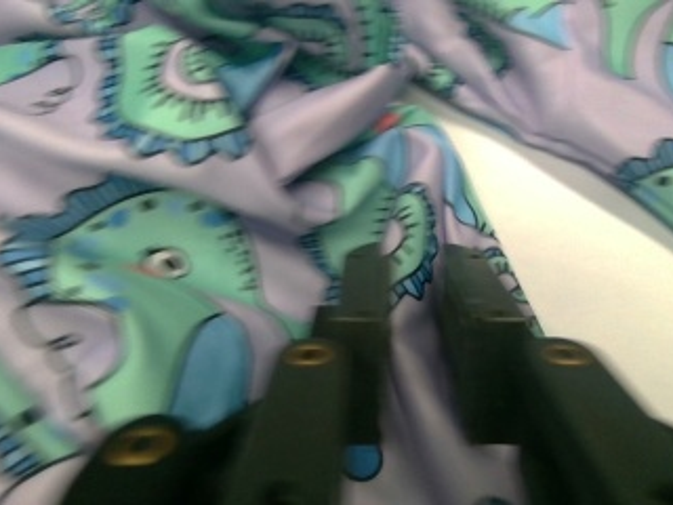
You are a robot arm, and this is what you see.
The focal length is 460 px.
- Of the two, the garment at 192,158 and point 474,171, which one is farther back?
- point 474,171
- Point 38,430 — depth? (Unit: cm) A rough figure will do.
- 9 cm
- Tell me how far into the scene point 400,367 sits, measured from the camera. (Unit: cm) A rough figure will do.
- 9 cm
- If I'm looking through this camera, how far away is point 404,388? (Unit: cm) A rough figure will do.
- 8 cm
